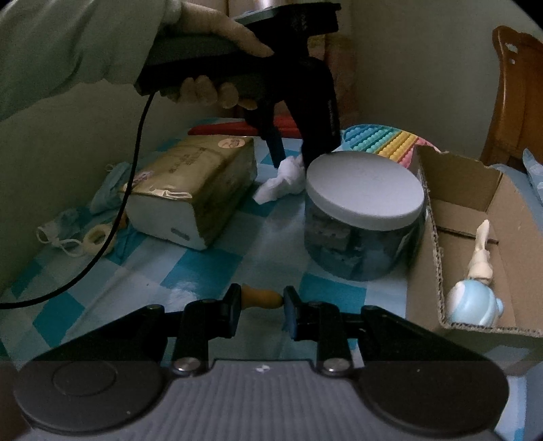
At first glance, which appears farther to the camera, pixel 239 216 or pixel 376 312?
pixel 239 216

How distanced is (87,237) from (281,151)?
0.241m

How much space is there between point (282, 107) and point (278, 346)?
507mm

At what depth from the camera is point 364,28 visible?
0.693 metres

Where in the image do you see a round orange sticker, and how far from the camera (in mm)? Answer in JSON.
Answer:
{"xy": [232, 142], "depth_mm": 257}

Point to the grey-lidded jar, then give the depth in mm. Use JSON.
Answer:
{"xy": [365, 190], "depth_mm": 168}

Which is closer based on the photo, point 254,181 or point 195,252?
point 195,252

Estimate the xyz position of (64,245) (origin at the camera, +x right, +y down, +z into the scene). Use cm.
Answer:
(-22.8, 1.4, 22.2)

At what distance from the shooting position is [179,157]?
23.8cm

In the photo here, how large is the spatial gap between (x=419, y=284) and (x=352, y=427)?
13.5cm

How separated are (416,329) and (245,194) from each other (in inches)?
9.45

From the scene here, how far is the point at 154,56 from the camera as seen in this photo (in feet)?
0.411

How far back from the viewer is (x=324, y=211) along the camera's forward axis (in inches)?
6.75

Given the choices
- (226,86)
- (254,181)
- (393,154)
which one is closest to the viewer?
(226,86)

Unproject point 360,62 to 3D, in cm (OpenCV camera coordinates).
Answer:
(39.1, -69.6, 80.5)

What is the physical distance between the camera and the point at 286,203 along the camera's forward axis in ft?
0.898

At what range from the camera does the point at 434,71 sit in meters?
0.680

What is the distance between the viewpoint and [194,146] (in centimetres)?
25.8

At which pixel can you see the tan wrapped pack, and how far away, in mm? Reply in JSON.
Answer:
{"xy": [200, 183], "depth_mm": 201}

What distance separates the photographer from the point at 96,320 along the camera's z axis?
0.557 ft
